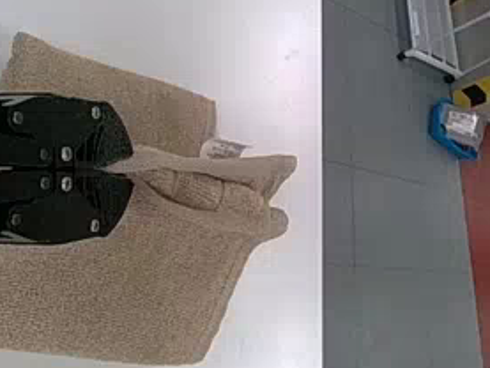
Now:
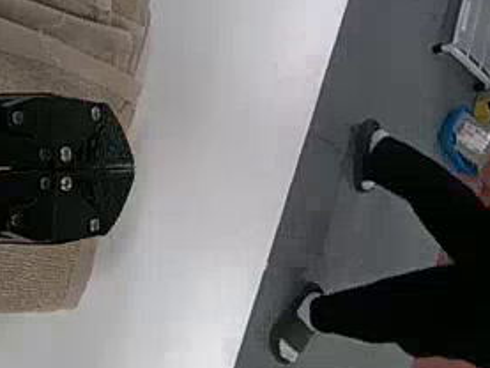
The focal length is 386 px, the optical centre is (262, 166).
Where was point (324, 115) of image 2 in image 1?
[321, 137]
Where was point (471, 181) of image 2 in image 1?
[472, 163]
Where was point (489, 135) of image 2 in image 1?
[474, 117]
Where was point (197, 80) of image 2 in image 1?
[235, 71]
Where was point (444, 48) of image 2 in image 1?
[407, 54]
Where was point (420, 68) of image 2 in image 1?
[391, 76]
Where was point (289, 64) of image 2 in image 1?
[294, 51]
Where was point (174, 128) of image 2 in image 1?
[228, 107]
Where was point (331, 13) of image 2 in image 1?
[313, 11]
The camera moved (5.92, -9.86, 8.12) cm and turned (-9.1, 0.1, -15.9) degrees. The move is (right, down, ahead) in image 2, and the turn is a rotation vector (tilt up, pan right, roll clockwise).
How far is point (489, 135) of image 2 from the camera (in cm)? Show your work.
Same point in image 1: (474, 117)
Lens distortion: small
With the camera's turn undone = (474, 117) rotated by (9.1, -0.1, 15.9) degrees = (491, 116)
Disparity in y = 116 − 135 = -19 px
Pixels from centre = 116 − 166 = -50 px
Depth = (focal length × move down − pixels from centre × move ahead) / disparity = (386 × (-9.86) − (-50) × 8.12) / (-19) = (-3805.96 − (-406)) / (-19) = -3399.96 / (-19) = 178.9 cm
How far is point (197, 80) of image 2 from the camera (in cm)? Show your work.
Same point in image 1: (235, 71)
Lens distortion: small
With the camera's turn undone = (235, 71) rotated by (9.1, -0.1, 15.9) degrees = (270, -1)
Disparity in y = -1 − 80 = -81 px
Pixels from centre = -1 − 166 = -167 px
Depth = (focal length × move down − pixels from centre × move ahead) / disparity = (386 × (-9.86) − (-167) × 8.12) / (-81) = (-3805.96 − (-1356.04)) / (-81) = -2449.92 / (-81) = 30.2 cm
